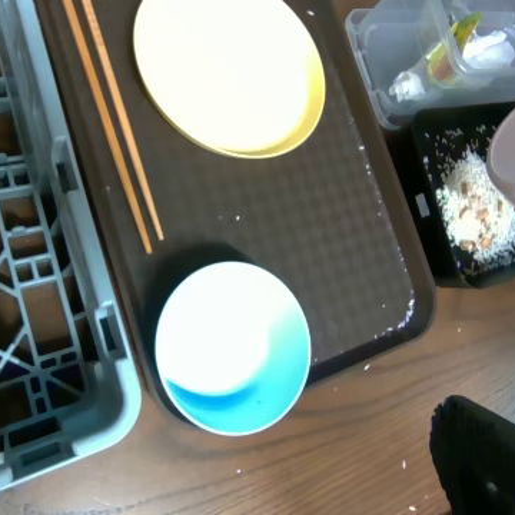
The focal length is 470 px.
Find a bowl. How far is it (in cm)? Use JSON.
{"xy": [233, 341], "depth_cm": 36.9}
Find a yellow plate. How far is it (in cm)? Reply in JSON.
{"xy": [229, 65], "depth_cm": 42.4}
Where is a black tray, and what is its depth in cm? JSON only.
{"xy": [452, 129], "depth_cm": 52.8}
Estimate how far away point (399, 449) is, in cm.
41.9
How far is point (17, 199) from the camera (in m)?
0.325
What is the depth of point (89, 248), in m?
0.249
